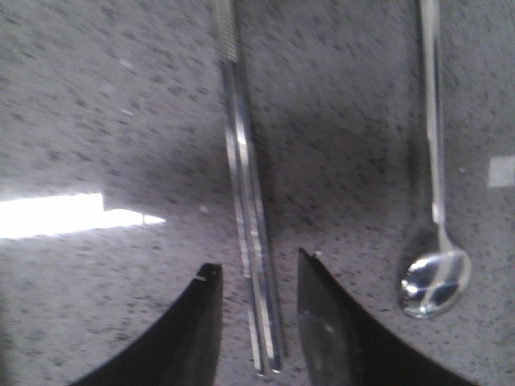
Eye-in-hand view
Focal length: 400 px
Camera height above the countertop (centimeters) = 17.4
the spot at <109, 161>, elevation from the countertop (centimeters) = 0.0
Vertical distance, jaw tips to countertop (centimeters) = 6.7
